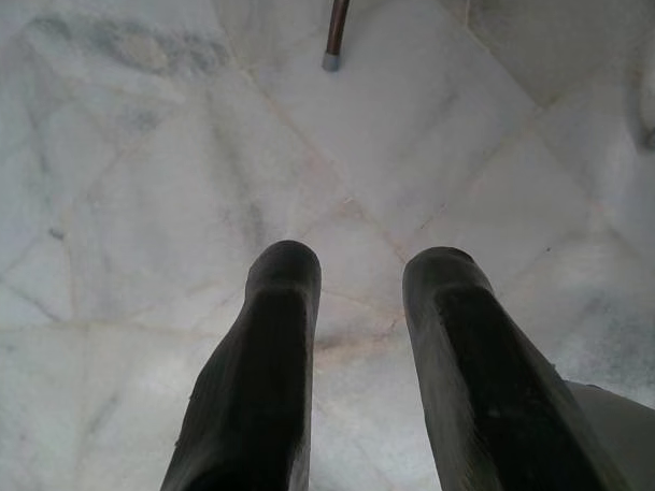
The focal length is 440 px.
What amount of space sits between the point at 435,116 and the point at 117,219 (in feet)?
1.764

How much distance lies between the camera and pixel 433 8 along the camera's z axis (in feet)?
2.112

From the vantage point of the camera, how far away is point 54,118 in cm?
75.9

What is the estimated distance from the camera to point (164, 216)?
0.712m

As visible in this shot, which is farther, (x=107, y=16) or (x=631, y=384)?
(x=107, y=16)

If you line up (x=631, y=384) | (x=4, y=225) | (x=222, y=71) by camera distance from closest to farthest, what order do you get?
(x=631, y=384), (x=222, y=71), (x=4, y=225)

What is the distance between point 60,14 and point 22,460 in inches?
30.91

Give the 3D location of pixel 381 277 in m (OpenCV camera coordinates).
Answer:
(0.078, 0.048, 0.644)

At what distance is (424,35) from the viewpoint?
0.643 meters

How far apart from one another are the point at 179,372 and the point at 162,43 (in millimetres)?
542

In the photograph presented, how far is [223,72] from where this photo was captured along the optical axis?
0.696 meters

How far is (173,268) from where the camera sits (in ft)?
2.322

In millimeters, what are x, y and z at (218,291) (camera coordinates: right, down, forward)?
(-174, 73, 692)

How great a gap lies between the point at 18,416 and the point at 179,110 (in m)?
0.603

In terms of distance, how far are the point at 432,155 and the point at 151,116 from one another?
1.512 ft

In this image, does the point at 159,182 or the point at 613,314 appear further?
the point at 159,182

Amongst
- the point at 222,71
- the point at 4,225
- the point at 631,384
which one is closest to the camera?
the point at 631,384

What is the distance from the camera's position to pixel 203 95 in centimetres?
70.1

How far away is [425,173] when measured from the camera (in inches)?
25.02

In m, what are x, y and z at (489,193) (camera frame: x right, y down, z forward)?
(0.231, -0.074, 0.619)

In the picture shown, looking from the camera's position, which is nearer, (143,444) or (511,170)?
(511,170)

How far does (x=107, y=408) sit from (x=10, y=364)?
0.667ft

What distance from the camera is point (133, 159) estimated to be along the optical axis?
28.52 inches
